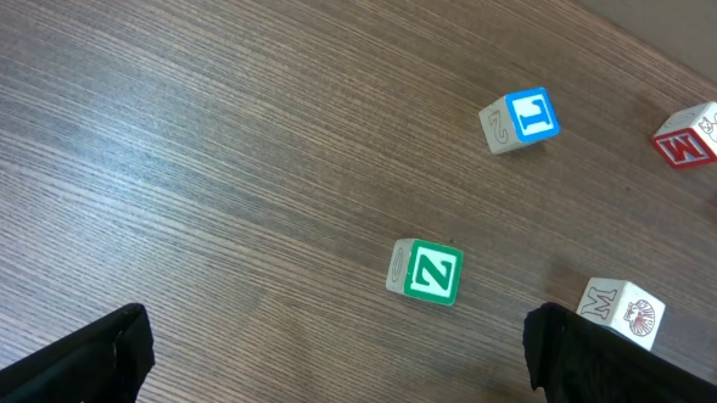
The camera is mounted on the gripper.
In the pointing direction, the distance still to close between the jaws and the green-faced cube located at (424, 270) is 96 mm.
Aligning the TCP with the green-faced cube located at (424, 270) requires a shift to the right.
